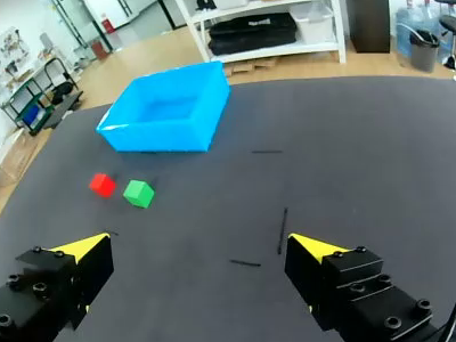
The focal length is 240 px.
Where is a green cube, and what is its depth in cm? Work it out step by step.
Location: (140, 194)
Endpoints: (126, 187), (152, 200)
Size in the image = √((152 − 126)² + (200 − 187)²) = 29 px
Real size ≈ 4.5 cm
Depth = focal length × real size ÷ size in the image = 240 × 4.5 ÷ 29 = 37.2 cm
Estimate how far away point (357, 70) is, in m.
1.398
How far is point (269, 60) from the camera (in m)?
1.765
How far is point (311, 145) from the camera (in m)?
0.321
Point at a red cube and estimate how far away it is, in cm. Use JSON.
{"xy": [102, 185], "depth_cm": 39.8}
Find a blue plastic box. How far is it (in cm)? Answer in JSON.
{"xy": [168, 111], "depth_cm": 51.2}
